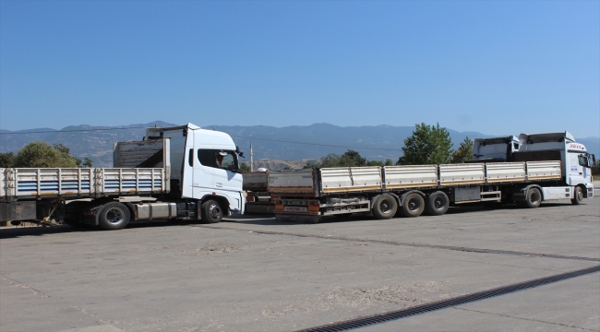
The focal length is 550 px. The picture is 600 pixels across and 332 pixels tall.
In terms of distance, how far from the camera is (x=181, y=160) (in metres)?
19.5

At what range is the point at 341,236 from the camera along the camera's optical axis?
610 inches

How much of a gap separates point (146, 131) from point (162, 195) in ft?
9.97

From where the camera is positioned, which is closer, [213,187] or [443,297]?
[443,297]

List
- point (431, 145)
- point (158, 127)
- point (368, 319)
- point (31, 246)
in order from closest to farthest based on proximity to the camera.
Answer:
point (368, 319) → point (31, 246) → point (158, 127) → point (431, 145)

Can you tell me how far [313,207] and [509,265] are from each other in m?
9.57

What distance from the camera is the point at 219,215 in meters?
20.5

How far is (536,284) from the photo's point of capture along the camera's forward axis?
8.54 meters

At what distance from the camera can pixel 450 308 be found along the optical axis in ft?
23.4

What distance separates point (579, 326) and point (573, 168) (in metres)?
23.5

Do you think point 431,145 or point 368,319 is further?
point 431,145

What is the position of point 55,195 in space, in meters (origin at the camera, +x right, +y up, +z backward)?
(-7.15, -0.85, -16.11)

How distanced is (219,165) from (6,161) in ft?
131

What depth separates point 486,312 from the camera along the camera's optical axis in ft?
22.7

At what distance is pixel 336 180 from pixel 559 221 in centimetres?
768

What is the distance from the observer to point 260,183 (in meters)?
24.1

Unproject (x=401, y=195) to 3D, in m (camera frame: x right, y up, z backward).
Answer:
(3.92, -1.16, -21.33)

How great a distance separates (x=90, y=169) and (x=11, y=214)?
2.55 m

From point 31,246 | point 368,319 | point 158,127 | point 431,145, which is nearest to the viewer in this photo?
point 368,319

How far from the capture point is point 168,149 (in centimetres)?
1888

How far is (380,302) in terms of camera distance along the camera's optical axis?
7.51m

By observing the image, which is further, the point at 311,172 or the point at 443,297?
the point at 311,172

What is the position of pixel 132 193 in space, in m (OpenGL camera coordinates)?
(-5.47, -0.89, -17.97)
